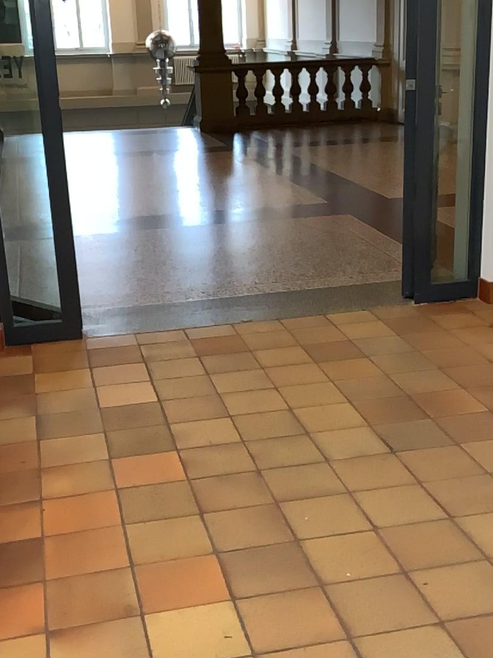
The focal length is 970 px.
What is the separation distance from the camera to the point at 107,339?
4721mm

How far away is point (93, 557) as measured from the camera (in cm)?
288

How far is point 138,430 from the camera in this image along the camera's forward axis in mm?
3754

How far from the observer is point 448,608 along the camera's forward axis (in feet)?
8.49

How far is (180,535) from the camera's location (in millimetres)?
2993

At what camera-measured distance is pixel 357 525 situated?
3.02 metres

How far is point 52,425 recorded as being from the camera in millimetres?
3811

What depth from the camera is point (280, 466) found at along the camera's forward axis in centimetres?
343
